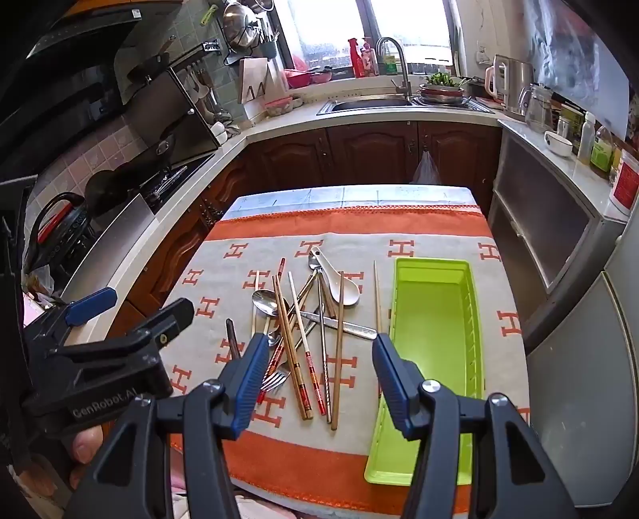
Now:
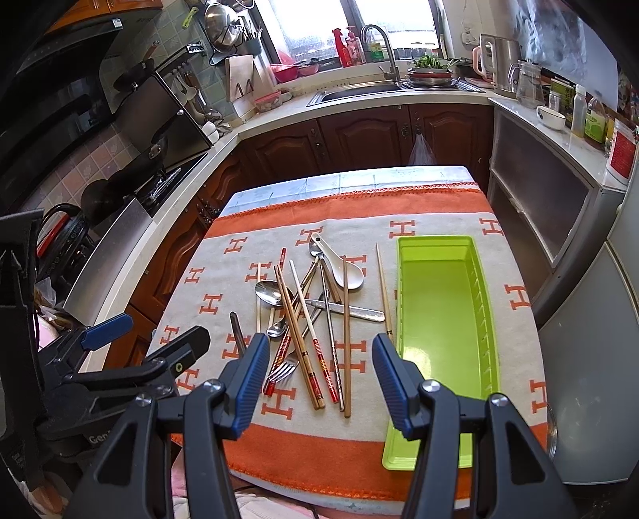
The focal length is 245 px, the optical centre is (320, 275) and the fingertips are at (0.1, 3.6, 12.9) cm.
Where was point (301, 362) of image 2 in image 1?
[292, 373]
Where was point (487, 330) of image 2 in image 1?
[475, 355]
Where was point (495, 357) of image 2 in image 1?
[481, 383]
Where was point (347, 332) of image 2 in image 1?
[339, 347]
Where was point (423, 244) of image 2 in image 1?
[420, 266]
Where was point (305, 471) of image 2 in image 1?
[289, 478]
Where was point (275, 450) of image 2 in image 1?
[261, 456]
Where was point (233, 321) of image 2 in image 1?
[228, 327]
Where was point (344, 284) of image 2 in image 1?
[340, 300]
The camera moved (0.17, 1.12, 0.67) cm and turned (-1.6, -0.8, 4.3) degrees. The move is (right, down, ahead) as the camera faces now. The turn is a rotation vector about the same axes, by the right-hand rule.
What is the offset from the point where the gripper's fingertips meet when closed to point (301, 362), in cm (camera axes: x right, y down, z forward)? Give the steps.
In image 1: (292, 373)
Lens distortion: small
Without the rotation = (292, 373) rotated by (1.6, 0.8, -4.3) degrees = (303, 367)
Disparity in y = 367 - 362 = 5 px, too small to triangulate
Depth ≈ 30.3 cm
Right of the camera ≈ -2.5 cm
Down from the camera ≈ 11.3 cm
Offset = (right, down, depth) - fingertips = (-2.5, 11.3, 30.3) - (0.1, 3.6, 12.9) = (-2.6, 7.7, 17.4) cm
Is that point where the fingertips would close? no
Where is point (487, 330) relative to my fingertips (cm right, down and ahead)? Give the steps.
In image 1: (475, 355)
Lens distortion: too large to triangulate
Depth ≈ 23.3 cm
Right of the camera ≈ 19.5 cm
Down from the camera ≈ 6.5 cm
Offset = (right, down, depth) - fingertips = (19.5, 6.5, 23.3) - (0.1, 3.6, 12.9) = (19.4, 2.9, 10.4) cm
Is that point where the fingertips would close? no
